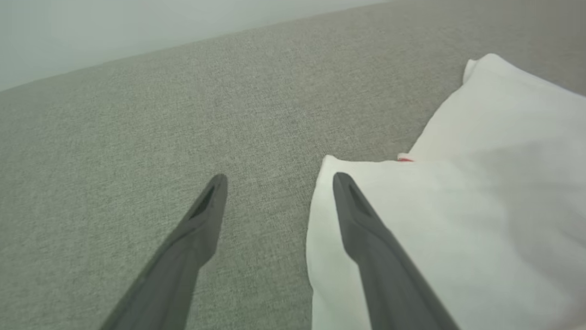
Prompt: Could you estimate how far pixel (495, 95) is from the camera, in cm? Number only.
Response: 19.8

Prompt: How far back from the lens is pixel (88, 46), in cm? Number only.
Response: 38.1

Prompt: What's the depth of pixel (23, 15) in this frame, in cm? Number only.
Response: 32.5

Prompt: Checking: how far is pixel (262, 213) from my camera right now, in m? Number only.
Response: 0.151

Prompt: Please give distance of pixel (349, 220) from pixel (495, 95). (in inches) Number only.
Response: 7.3

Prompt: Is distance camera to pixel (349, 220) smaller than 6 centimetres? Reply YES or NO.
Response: NO

